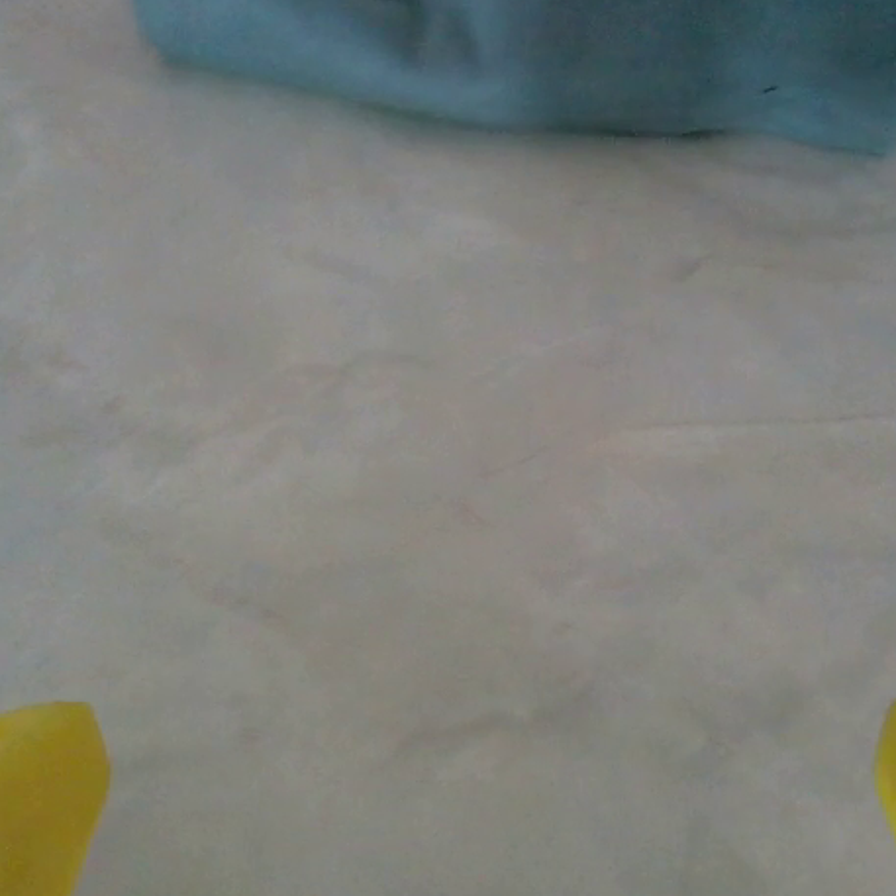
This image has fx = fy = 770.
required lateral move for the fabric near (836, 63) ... right
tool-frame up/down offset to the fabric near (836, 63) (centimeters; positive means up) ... 7.7
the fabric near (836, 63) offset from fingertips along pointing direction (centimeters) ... 15.6
